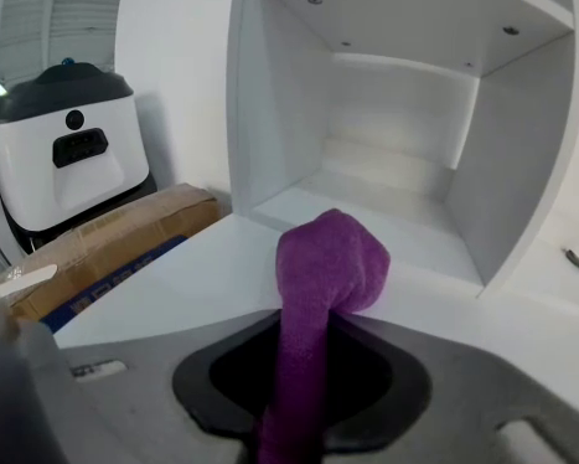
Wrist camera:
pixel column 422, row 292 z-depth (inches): 5.4
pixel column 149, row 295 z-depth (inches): 4.9
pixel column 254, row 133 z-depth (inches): 6.7
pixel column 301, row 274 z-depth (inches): 4.0
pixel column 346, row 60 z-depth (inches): 9.6
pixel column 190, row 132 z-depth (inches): 21.5
